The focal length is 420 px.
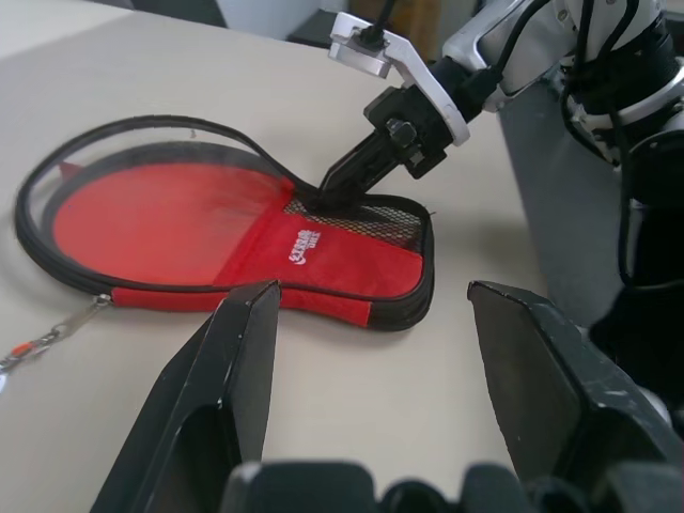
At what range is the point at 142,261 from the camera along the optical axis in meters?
0.252

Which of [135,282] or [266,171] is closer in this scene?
[135,282]

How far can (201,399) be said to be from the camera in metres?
0.060

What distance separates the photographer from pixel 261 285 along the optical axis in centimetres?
9.1

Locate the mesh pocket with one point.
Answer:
(369, 218)

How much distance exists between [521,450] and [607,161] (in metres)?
0.320

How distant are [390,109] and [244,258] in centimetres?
13.3

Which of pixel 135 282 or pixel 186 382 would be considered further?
pixel 135 282

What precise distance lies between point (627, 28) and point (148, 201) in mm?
329

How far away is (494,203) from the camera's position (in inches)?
15.25

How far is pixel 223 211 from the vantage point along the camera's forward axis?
0.996 feet

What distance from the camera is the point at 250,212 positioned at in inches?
12.01

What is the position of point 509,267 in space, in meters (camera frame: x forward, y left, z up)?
(0.326, -0.132, -0.007)

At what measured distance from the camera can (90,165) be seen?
318mm

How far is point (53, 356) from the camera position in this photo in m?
0.214

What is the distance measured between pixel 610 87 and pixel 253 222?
0.842 ft

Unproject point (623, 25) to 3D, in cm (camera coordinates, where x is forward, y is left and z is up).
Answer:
(24.8, -17.0, 14.1)

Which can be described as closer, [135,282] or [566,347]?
[566,347]
